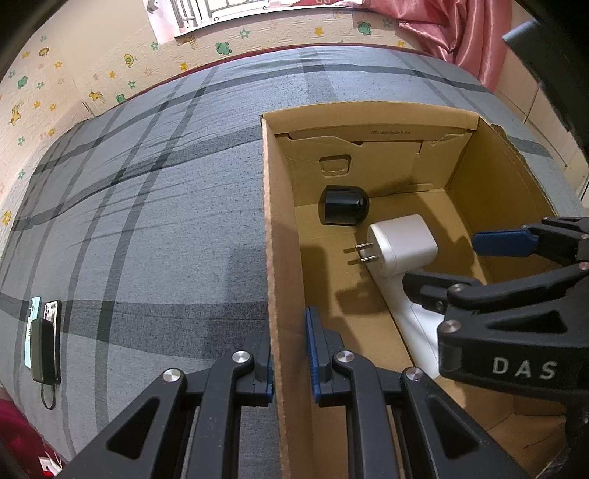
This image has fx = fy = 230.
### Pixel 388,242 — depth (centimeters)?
16.2

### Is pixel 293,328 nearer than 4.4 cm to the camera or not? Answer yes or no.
no

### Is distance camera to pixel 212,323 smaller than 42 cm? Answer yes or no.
yes

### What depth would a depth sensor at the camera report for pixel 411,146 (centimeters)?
17.9

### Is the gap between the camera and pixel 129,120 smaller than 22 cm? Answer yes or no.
no

